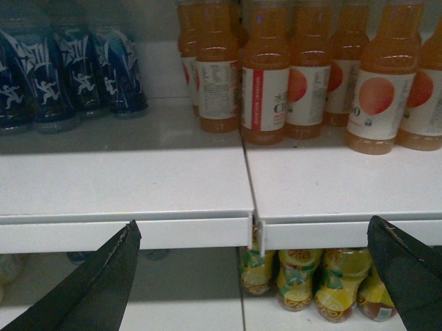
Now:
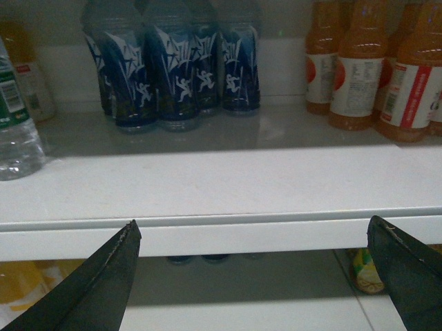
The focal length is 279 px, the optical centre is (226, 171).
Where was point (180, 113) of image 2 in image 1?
[46, 115]
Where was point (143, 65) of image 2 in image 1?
[5, 68]
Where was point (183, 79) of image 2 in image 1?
[43, 82]
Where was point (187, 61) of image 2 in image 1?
[46, 64]
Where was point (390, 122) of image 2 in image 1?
[244, 125]
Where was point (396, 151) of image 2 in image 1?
[234, 154]
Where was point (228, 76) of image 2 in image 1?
[106, 78]
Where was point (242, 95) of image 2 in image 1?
[120, 97]
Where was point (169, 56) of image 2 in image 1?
[22, 59]
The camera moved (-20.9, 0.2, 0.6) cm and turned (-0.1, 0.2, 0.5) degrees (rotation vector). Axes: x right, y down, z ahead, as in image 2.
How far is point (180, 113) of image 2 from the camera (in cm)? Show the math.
Match in image 1: (46, 115)
Lens distortion: small
With the camera's turn undone = (46, 115) rotated by (0.1, -0.2, -0.5) degrees = (44, 116)
Parallax in x = 44 − 180 = -136 px
Pixels from centre = 44 − 226 = -182 px
Depth = (focal length × move right − pixels from centre × move ahead) ÷ parallax = (279 × (-20.9) − (-182) × 0.6) ÷ (-136) = (-5831.1 − (-109.2)) ÷ (-136) = -5721.9 ÷ (-136) = 42.1 cm
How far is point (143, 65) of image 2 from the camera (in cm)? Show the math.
Match in image 1: (5, 68)
Lens distortion: small
With the camera's turn undone = (5, 68) rotated by (0.1, -0.2, -0.5) degrees = (2, 69)
Parallax in x = 2 − 143 = -141 px
Pixels from centre = 2 − 226 = -224 px
Depth = (focal length × move right − pixels from centre × move ahead) ÷ parallax = (279 × (-20.9) − (-224) × 0.6) ÷ (-141) = (-5831.1 − (-134.4)) ÷ (-141) = -5696.7 ÷ (-141) = 40.4 cm
